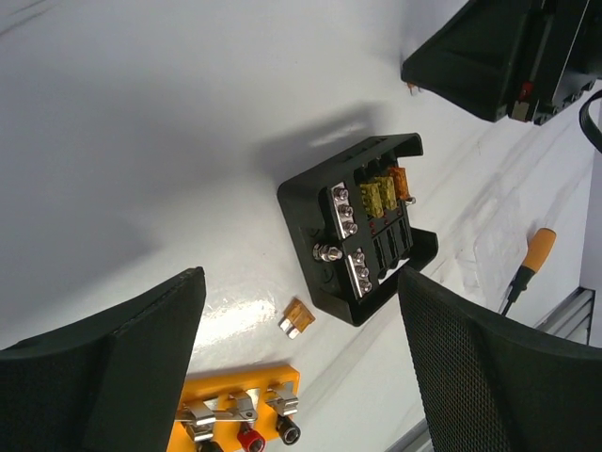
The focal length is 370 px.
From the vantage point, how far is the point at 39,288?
0.138 metres

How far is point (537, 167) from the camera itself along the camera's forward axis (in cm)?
41.7

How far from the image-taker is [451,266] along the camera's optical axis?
1.066ft

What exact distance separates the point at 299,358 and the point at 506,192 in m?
0.283

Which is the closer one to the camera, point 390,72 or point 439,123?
point 390,72

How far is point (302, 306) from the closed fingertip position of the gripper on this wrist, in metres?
0.073

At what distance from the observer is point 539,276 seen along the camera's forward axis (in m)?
0.471

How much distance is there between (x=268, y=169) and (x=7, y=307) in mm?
124

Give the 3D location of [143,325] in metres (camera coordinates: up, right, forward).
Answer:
(-0.025, -0.041, 0.095)

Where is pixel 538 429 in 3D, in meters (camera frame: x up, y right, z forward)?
(-0.035, 0.041, 0.063)

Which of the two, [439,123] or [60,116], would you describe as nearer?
[60,116]

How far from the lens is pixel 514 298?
401mm

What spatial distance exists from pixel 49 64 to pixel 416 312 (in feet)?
0.512

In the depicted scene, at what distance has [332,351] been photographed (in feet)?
0.802

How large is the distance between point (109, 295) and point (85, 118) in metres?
0.072

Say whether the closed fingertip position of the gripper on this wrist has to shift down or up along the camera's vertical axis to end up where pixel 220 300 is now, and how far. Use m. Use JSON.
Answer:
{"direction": "down", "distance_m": 0.019}

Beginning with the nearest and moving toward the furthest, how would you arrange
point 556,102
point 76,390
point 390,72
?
point 76,390
point 556,102
point 390,72

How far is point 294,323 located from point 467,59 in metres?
0.178

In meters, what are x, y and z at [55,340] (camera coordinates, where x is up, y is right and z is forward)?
(-0.024, -0.051, 0.077)

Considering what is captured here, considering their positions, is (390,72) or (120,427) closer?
(120,427)

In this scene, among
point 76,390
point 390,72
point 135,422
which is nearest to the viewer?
point 76,390

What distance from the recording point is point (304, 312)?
0.716 ft

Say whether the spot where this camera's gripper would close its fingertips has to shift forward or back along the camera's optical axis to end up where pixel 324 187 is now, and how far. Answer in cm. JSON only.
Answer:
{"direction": "forward", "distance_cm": 3.6}

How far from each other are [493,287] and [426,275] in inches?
5.20

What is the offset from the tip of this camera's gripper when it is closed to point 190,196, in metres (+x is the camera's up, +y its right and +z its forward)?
(0.032, -0.044, 0.019)

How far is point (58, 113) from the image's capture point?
0.134 meters

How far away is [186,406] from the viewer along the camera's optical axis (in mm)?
169
